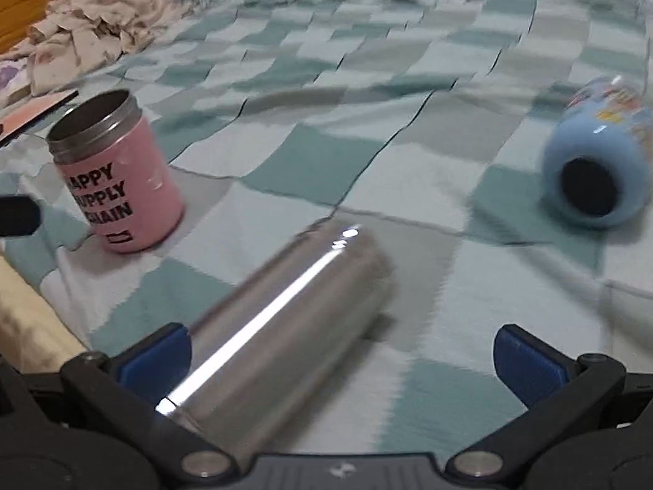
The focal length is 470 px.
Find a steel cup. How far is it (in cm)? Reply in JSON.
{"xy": [281, 328], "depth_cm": 20.8}
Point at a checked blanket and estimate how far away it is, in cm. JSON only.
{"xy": [405, 171], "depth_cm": 38.3}
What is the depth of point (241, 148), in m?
0.455
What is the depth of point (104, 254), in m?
0.349
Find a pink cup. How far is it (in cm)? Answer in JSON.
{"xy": [118, 171], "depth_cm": 30.4}
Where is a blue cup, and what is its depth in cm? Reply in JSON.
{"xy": [600, 166], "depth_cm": 26.8}
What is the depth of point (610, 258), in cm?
27.1
